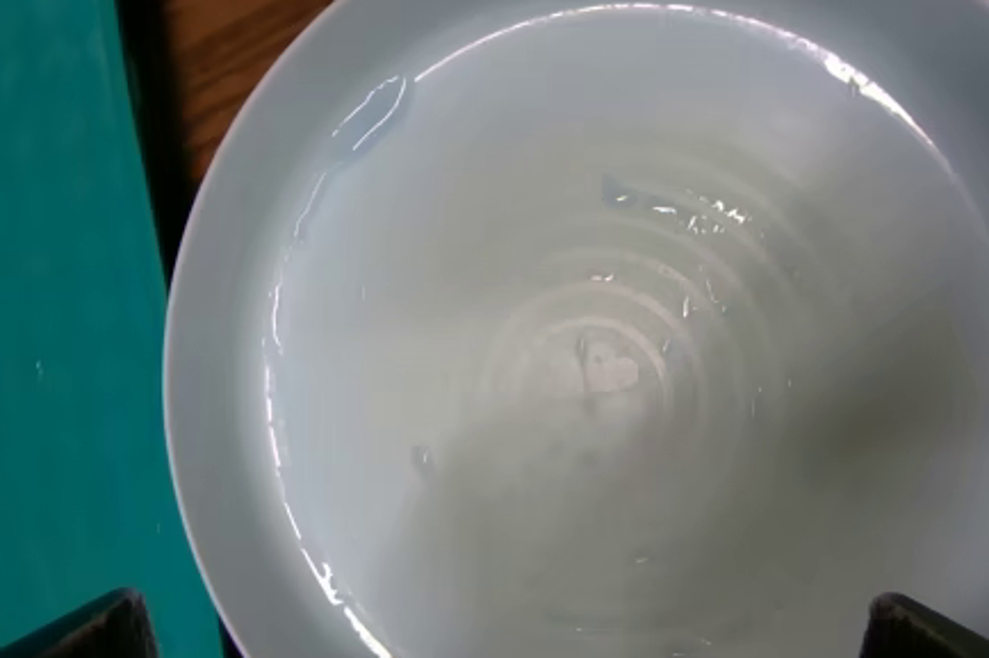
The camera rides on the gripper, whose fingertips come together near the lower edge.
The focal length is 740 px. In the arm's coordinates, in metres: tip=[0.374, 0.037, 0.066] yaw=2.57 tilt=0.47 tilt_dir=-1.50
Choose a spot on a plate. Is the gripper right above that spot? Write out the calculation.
Plate: pixel (675, 329)
Going straight down, the gripper lands at: (595, 508)
Offset right in the picture ≈ 0.016 m
Offset up in the picture ≈ 0.039 m
Picture right, in the arm's axes = (cos(yaw), sin(yaw)) = (cos(2.57), sin(2.57)) = (-0.841, 0.541)
Picture up, in the arm's axes = (-sin(yaw), cos(yaw)) = (-0.541, -0.841)
Move = offset right × picture right + offset up × picture up = 0.016 × (-0.841, 0.541) + 0.039 × (-0.541, -0.841) = (-0.035, -0.024) m
Goal = tip + move = (0.374, 0.037) + (-0.035, -0.024) = (0.339, 0.013) m
Distance to move = √((-0.035)² + (-0.024)²) = 0.042 m
Lined up (within 0.02 m)? 0.042 ≥ 0.02, so no
